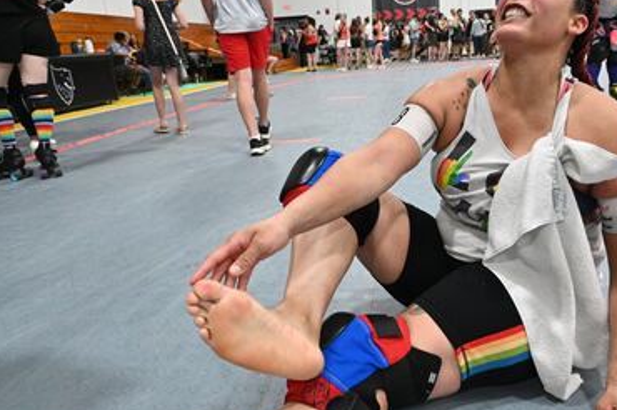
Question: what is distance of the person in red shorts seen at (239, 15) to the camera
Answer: 3.70 m

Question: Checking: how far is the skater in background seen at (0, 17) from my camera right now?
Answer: 3.05 m

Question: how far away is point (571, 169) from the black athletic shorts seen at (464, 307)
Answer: 0.38 m

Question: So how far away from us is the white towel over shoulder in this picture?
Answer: 1.22 m

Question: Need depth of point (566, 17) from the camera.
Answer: 1.31 m

